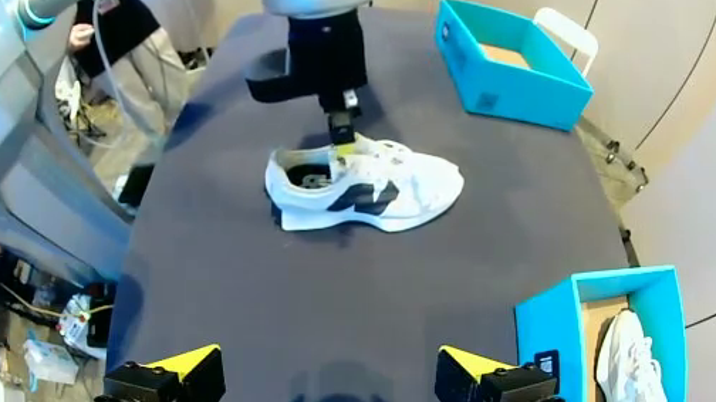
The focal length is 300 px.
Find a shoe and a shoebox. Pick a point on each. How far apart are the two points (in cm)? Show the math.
Shoe: at (391, 188), depth: about 39.2 cm
Shoebox: at (512, 71), depth: about 42.6 cm
Offset across the image: about 36.7 cm
Depth offset = 42.6 - 39.2 = 3.4 cm
Total distance = sqrt(offset across the image^2 + depth offset^2) = sqrt(36.7^2 + 3.4^2) = 36.9 cm
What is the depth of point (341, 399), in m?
0.346
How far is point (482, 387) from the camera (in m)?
0.075
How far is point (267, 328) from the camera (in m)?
0.389
